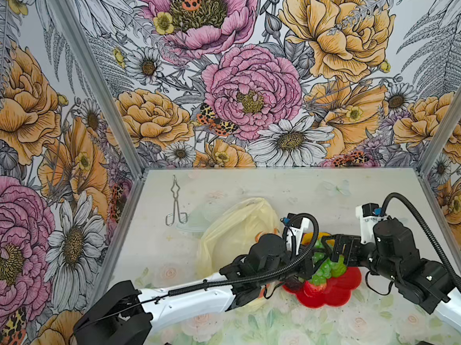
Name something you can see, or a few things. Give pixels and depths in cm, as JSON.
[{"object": "metal tongs", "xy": [175, 189], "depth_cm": 117.9}]
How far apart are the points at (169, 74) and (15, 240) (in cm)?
62.8
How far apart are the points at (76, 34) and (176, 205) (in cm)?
59.4
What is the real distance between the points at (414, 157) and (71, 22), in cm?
126.1
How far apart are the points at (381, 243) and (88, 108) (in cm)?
94.2
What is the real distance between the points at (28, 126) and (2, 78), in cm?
11.0
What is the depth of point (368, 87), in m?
1.007
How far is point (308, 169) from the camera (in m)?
1.279
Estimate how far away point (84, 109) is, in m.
0.914
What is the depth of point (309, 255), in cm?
66.6
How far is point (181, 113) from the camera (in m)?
1.084
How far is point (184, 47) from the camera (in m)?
0.904
